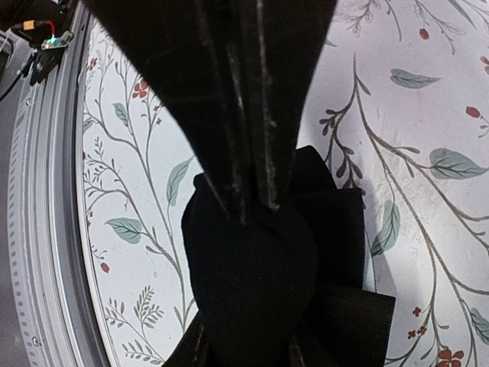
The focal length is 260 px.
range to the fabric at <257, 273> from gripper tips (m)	0.035
